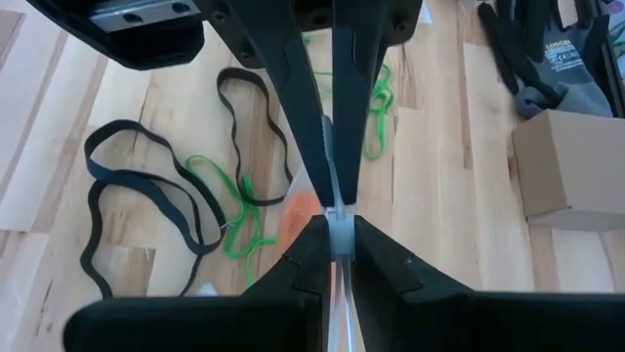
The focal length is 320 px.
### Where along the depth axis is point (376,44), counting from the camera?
The camera sees point (376,44) at a depth of 3.7 inches.

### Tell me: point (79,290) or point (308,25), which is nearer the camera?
Depth-wise, of point (79,290) and point (308,25), the nearer is point (308,25).

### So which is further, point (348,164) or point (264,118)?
In terms of distance to the camera, between point (348,164) and point (264,118) the larger belongs to point (264,118).

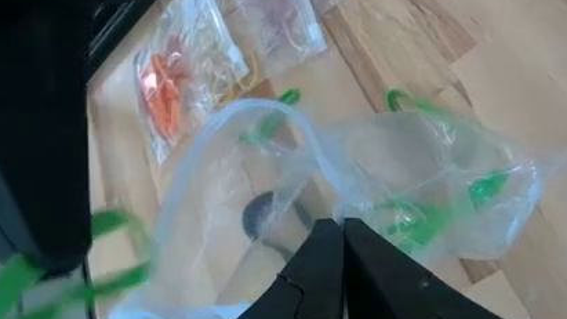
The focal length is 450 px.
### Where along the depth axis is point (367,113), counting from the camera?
The camera sees point (367,113) at a depth of 13.4 inches.

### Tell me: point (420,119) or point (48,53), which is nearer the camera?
Depth-wise, of point (420,119) and point (48,53), the nearer is point (48,53).

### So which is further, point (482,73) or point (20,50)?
In terms of distance to the camera, between point (482,73) and point (20,50) the larger belongs to point (482,73).

